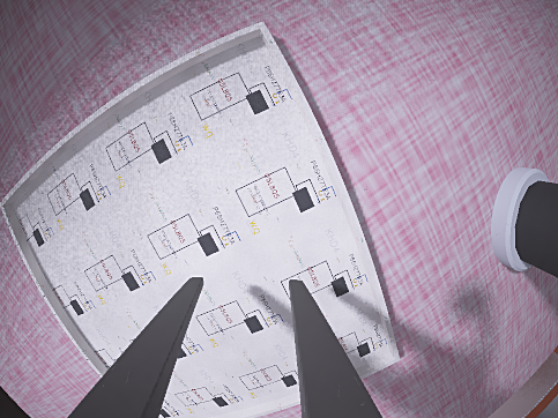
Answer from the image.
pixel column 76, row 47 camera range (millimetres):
125
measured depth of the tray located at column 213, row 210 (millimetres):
149
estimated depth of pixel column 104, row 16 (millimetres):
123
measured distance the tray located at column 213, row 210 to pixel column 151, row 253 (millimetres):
48
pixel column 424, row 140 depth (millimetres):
155
